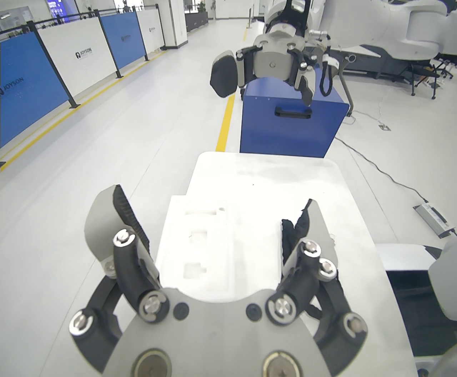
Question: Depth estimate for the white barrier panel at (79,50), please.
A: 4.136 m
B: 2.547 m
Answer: B

